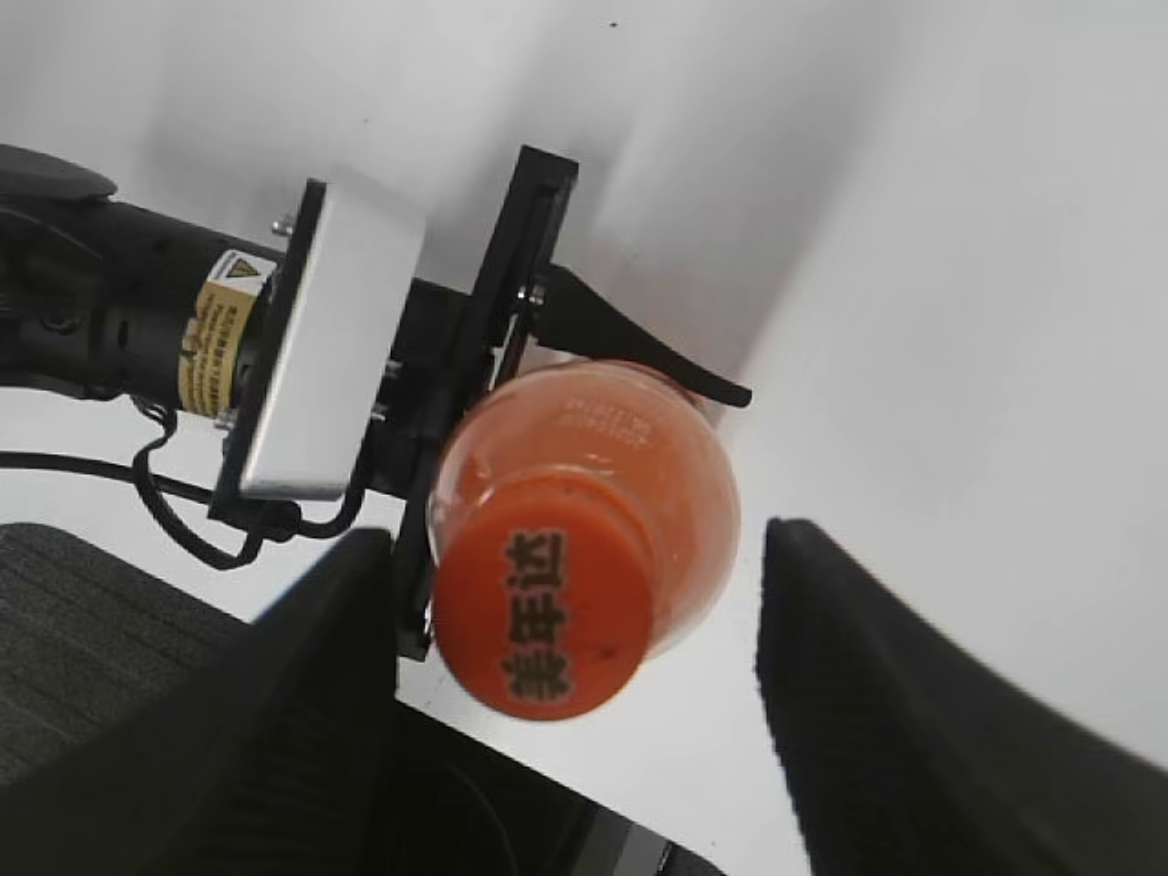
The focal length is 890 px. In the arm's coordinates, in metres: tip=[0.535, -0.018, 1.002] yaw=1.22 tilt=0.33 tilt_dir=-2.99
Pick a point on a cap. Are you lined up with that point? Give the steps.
Cap: at (542, 621)
Spot straight below the gripper: (579, 592)
Error right in the picture ≈ -0.003 m
Error up in the picture ≈ 0.000 m
Picture right, in the arm's axes = (cos(yaw), sin(yaw)) = (cos(1.22), sin(1.22)) = (0.344, 0.939)
Picture up, in the arm's axes = (-sin(yaw), cos(yaw)) = (-0.939, 0.344)
Move = error right · picture right + error up · picture up = -0.003 · (0.344, 0.939) + 0.000 · (-0.939, 0.344) = (-0.001, -0.003) m
Target = tip + move = (0.535, -0.018) + (-0.001, -0.003) = (0.534, -0.021) m
Length of the move = √((-0.001)² + (-0.003)²) = 0.003 m
Lined up (within 0.02 m)? 0.003 < 0.02, so yes
